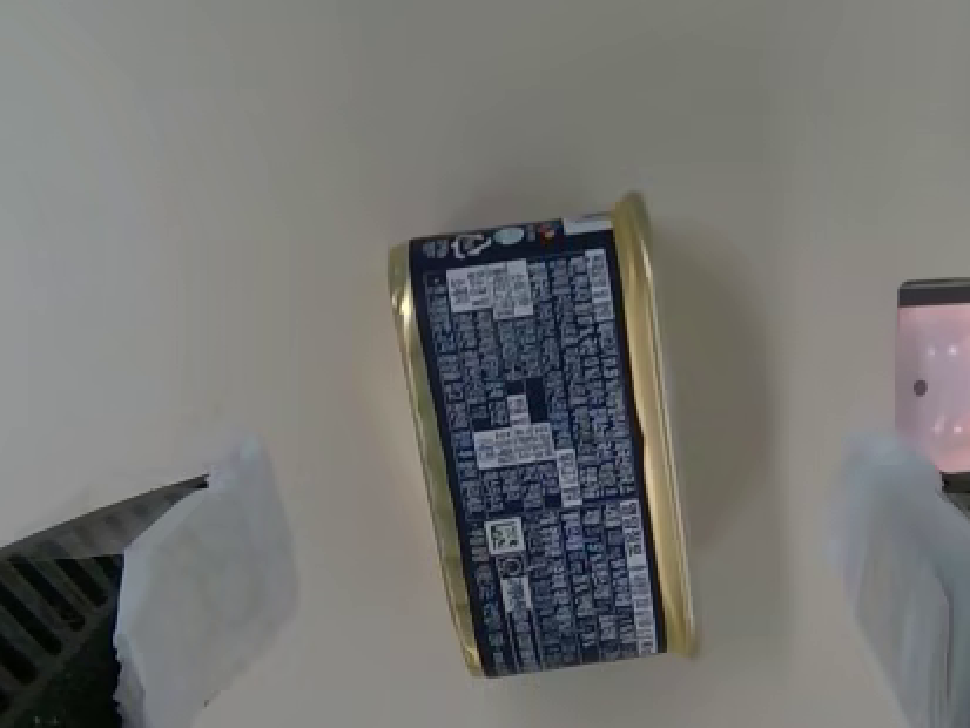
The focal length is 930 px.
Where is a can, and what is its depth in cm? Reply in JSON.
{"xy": [524, 320], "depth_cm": 17.4}
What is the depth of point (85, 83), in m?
0.196
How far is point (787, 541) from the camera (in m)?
0.246
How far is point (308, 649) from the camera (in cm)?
23.2
